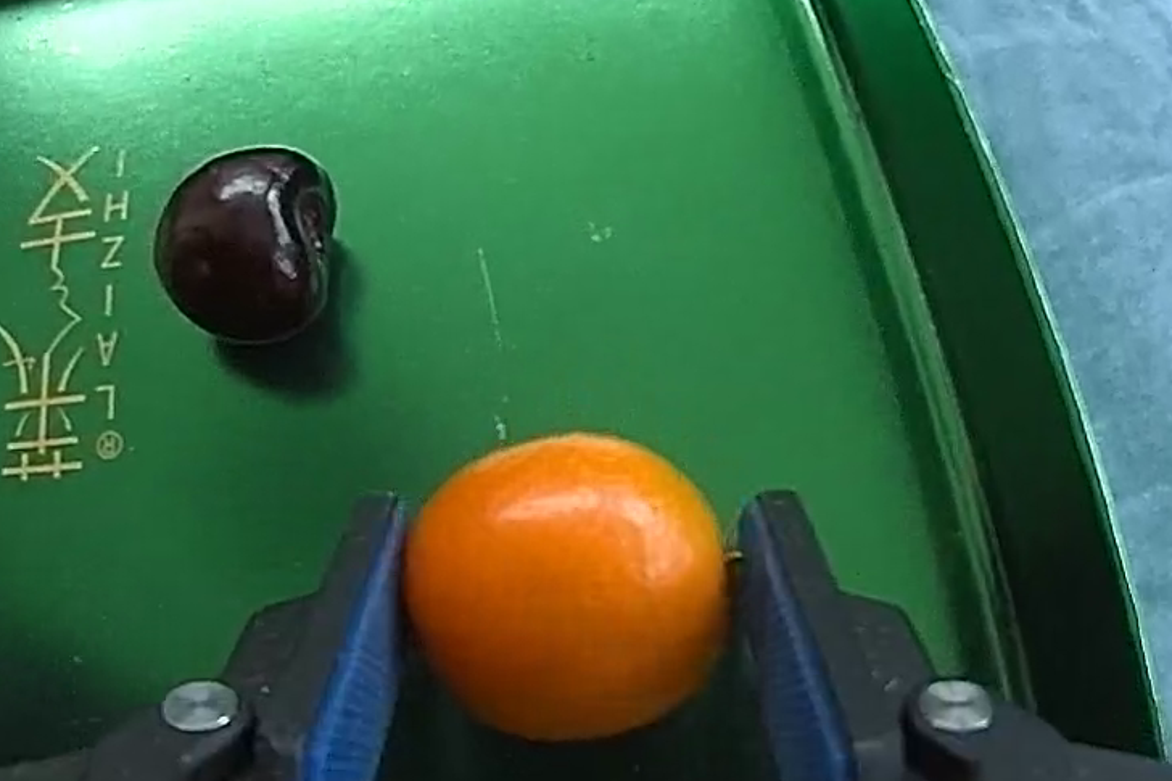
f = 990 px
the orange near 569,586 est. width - 3.7 centimeters.
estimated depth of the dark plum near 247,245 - 13.5 centimeters.
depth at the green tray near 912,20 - 14.6 centimeters.
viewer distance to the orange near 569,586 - 10.1 centimeters.
